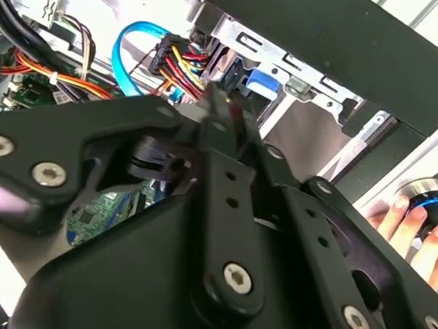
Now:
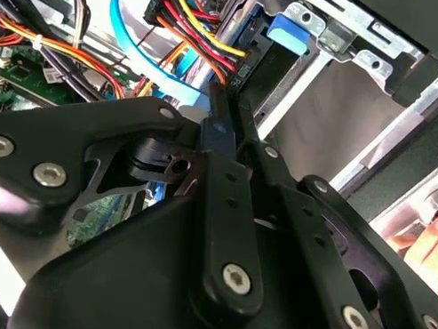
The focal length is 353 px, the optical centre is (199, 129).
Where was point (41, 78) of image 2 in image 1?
[50, 100]
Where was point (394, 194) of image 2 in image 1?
[348, 202]
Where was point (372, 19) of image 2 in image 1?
[323, 75]
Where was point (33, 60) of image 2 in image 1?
[42, 82]
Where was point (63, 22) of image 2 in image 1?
[69, 49]
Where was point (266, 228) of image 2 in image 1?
on the gripper
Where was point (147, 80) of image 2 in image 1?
hidden
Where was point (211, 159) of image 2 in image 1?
on the gripper
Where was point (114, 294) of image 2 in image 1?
on the gripper
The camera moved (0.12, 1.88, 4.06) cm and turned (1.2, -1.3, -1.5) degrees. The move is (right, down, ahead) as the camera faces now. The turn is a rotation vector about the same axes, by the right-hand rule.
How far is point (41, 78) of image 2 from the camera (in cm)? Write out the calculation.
In image 1: (50, 100)
Lens distortion: small
Without the rotation = (50, 100) rotated by (-1.2, 1.3, 1.5) degrees = (60, 104)
Disparity in y = 104 - 78 = 26 px
Pixels from centre = 104 - 129 = -25 px
Depth = (focal length * move down - pixels from centre * move ahead) / disparity = (353 * 1.88 - (-25) * 4.06) / 26 = (663.64 - (-101.5)) / 26 = 765.14 / 26 = 29.4 cm
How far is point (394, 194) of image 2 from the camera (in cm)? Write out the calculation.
In image 1: (348, 202)
Lens distortion: small
Without the rotation = (348, 202) rotated by (-1.2, 1.3, 1.5) degrees = (356, 215)
Disparity in x = 356 - 394 = -38 px
Pixels from centre = 356 - 199 = 157 px
Depth = (focal length * move right - pixels from centre * move ahead) / disparity = (353 * 0.12 - 157 * 4.06) / (-38) = (42.36 - 637.42) / (-38) = -595.06 / (-38) = 15.7 cm
